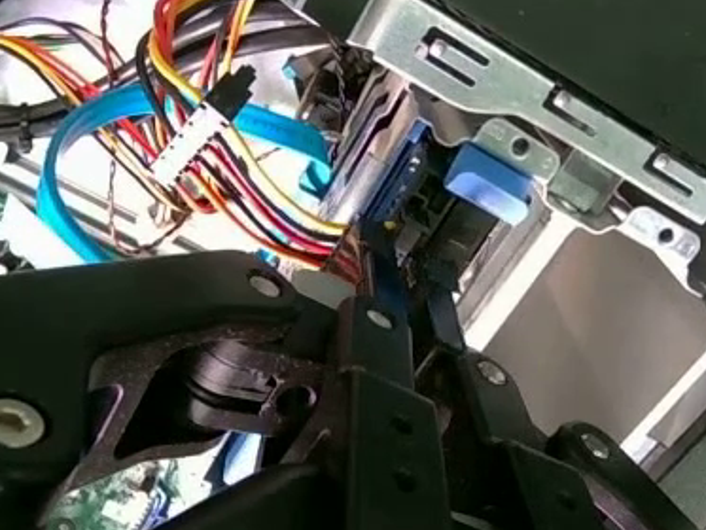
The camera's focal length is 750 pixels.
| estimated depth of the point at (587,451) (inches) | 4 |
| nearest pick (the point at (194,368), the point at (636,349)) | point at (194,368) |
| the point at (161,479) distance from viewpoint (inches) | 14 |
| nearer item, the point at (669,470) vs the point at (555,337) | point at (669,470) |
